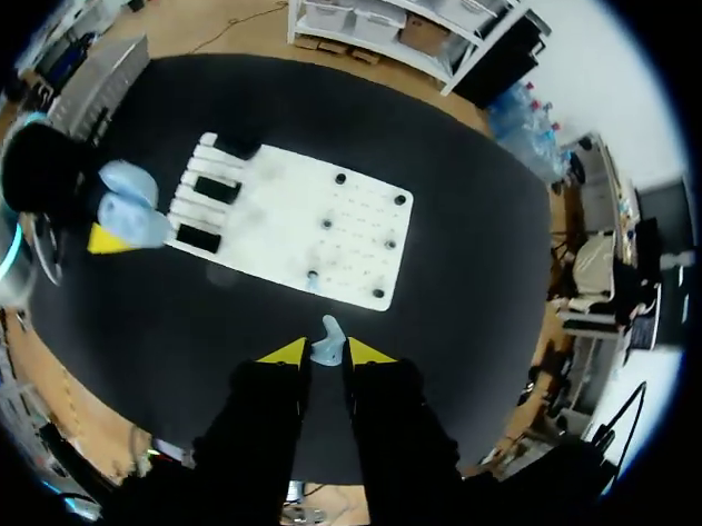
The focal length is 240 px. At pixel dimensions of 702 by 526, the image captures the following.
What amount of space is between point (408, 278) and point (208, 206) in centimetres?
26.5

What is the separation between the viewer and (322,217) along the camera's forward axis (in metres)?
0.270

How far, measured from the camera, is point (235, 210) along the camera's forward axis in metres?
0.247

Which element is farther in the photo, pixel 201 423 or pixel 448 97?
pixel 448 97

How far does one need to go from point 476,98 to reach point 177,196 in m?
1.893

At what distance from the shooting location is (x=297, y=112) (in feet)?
0.899

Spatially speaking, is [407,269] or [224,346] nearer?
[224,346]

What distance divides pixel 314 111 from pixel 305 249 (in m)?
0.199

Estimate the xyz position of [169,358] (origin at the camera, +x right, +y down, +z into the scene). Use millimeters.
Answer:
(-237, 131, 224)

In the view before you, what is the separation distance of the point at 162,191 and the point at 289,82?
246mm

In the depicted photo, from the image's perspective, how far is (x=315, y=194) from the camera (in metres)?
0.269

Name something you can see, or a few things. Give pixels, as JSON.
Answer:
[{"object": "small pale blue earbud", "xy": [326, 345]}]

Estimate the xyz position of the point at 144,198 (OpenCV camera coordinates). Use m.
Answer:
(-0.107, -0.033, 0.084)

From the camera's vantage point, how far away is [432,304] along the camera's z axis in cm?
30.4

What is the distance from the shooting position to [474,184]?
1.096 ft

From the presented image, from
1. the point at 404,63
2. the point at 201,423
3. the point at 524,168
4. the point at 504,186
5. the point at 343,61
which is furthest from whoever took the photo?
the point at 404,63

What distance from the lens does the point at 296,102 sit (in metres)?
0.274

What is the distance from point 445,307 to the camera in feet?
1.014
